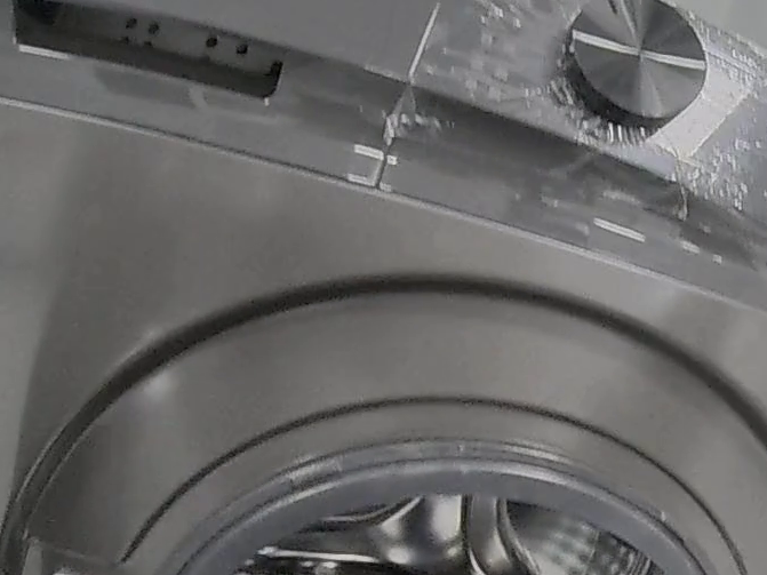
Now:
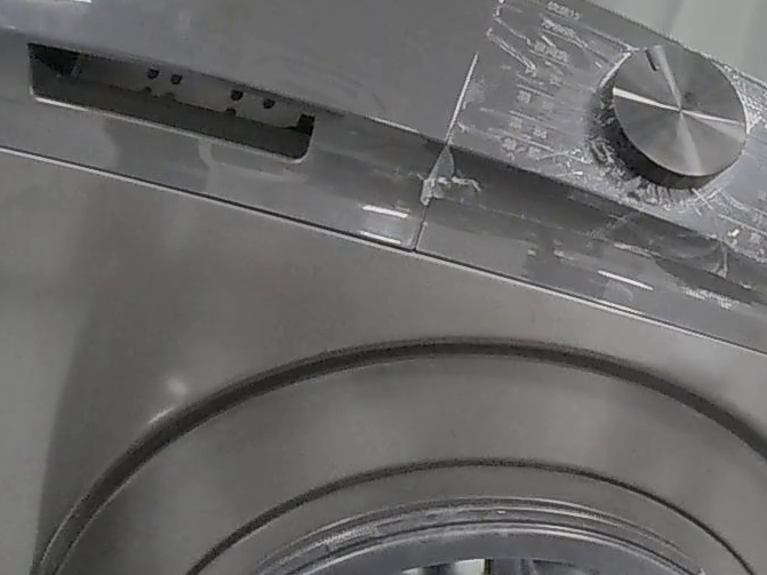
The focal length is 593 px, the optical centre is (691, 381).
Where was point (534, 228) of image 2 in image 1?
[495, 167]
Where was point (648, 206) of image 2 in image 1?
[607, 146]
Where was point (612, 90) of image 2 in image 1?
[573, 33]
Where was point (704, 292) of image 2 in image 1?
[669, 236]
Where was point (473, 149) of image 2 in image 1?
[435, 88]
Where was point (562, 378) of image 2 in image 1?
[523, 317]
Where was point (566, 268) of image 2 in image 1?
[526, 207]
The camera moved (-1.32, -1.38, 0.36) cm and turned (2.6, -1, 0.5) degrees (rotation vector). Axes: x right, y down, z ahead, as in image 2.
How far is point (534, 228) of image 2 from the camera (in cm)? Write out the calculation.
Same point in image 1: (495, 167)
Lens distortion: too large to triangulate
Depth by eye ≈ 21.7 cm
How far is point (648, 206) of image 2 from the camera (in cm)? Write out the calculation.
Same point in image 1: (607, 146)
Lens distortion: too large to triangulate
Depth by eye ≈ 22.7 cm
